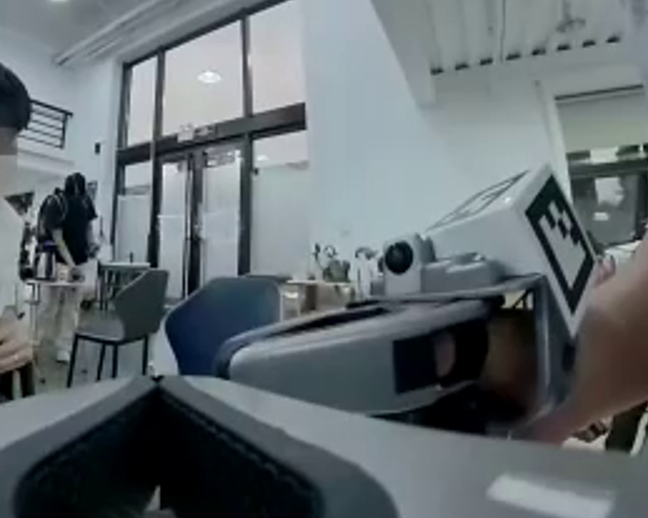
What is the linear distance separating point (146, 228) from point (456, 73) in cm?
451.1

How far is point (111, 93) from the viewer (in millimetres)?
5145

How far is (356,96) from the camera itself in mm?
3891

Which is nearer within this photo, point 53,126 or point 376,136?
point 376,136

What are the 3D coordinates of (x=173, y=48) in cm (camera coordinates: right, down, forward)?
(-217.7, -338.2, 511.1)

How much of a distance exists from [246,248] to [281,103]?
1.881 metres

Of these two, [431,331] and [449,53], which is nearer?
[431,331]

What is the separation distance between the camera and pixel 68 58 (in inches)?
194.68

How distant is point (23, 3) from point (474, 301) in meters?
7.351

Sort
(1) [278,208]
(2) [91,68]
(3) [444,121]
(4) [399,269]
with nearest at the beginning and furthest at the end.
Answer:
(4) [399,269] < (3) [444,121] < (1) [278,208] < (2) [91,68]

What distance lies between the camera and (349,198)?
394.8cm

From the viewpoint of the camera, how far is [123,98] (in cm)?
539.4

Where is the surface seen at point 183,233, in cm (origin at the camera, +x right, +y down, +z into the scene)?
(-191.1, -32.2, 504.3)

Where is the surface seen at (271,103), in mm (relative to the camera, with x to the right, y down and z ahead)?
(-570, -1956, 4583)

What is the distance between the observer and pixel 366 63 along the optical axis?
384.0cm

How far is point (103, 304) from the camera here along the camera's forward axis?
196.79 inches

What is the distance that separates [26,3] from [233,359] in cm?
732.7

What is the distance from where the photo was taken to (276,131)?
15.040ft

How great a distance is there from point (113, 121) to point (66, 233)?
406.3 centimetres

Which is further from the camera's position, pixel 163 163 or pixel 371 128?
pixel 163 163

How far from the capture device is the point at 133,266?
4992 millimetres

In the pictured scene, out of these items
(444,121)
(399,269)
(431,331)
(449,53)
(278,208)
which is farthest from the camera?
(278,208)

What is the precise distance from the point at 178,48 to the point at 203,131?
1667 mm
